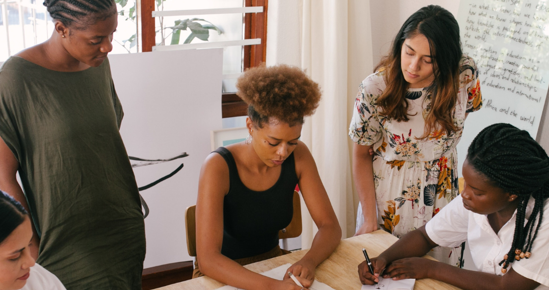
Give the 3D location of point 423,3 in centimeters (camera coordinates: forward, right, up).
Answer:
(300, 90, 85)

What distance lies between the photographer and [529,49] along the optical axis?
234 centimetres

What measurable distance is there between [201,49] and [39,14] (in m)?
0.83

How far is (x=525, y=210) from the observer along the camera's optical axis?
1.43 meters

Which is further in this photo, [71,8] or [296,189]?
[296,189]

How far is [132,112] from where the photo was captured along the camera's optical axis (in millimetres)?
2462

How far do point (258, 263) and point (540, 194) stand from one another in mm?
864

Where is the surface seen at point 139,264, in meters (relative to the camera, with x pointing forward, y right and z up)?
(1.78, -0.49, -0.43)

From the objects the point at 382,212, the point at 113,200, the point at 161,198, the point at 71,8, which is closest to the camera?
the point at 71,8

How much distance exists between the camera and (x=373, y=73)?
2062 mm

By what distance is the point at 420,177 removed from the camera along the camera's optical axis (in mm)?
1990

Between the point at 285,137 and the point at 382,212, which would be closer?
the point at 285,137

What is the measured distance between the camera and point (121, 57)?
2.39 meters

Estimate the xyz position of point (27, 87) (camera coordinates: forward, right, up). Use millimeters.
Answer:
(1426, -715, 167)

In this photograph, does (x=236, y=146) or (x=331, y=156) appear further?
(x=331, y=156)

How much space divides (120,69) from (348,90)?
4.58 feet

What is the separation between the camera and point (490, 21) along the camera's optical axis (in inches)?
100

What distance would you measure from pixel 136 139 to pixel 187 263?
832 millimetres

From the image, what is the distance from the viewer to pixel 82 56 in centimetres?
146

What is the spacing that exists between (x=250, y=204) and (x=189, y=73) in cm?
107

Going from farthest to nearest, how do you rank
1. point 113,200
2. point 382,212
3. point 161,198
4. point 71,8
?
point 161,198 > point 382,212 > point 113,200 > point 71,8

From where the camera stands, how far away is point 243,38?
3036 millimetres

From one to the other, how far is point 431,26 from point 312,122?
1226 millimetres
